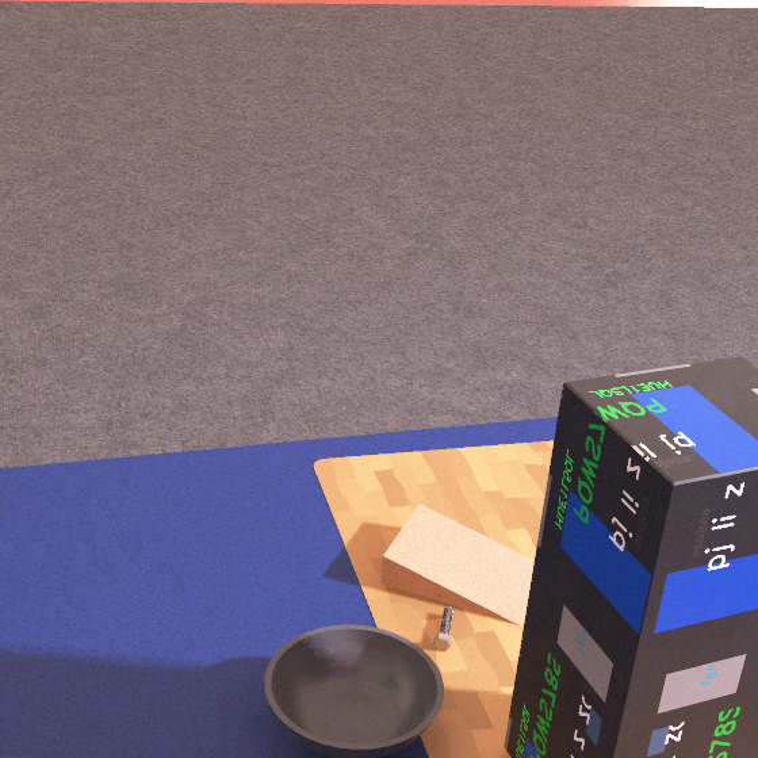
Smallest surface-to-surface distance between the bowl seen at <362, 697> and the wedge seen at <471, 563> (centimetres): 6.3
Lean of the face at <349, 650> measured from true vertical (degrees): 33
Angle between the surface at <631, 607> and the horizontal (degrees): 90
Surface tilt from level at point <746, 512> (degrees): 90
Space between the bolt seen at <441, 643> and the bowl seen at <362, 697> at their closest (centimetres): 3.2
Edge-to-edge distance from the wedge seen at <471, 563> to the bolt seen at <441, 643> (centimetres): 0.9
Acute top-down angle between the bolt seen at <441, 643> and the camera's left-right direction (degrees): 80
